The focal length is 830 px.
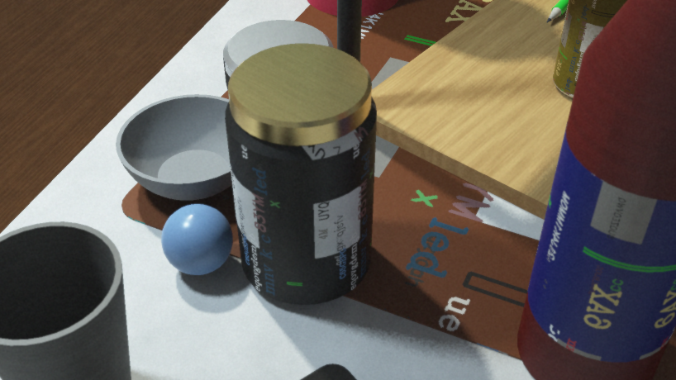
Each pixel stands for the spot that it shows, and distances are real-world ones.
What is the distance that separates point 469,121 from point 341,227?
191 millimetres

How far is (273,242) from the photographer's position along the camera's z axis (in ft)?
1.49

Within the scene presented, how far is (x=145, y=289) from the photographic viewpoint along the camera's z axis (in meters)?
0.50

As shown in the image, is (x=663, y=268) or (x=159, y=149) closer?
(x=663, y=268)

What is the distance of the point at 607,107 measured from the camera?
33.2 cm

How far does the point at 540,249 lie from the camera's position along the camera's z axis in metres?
0.42

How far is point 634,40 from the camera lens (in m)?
0.32

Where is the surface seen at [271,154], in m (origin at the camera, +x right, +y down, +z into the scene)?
(-0.033, -0.018, 0.413)

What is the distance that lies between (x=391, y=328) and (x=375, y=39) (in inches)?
12.10

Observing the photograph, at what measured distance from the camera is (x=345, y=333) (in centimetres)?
48.0

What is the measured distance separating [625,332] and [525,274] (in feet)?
0.38

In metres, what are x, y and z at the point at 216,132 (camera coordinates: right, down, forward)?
(-0.087, -0.041, 0.592)

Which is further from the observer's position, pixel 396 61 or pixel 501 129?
pixel 396 61

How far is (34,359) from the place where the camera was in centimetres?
36.3

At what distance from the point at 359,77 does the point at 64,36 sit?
2236mm

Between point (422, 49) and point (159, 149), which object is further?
point (422, 49)

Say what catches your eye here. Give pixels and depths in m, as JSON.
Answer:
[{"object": "jar", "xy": [302, 170], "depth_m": 0.416}, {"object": "ball", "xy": [197, 239], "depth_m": 0.482}, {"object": "bowl", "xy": [178, 147], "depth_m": 0.591}]

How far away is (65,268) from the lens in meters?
0.42
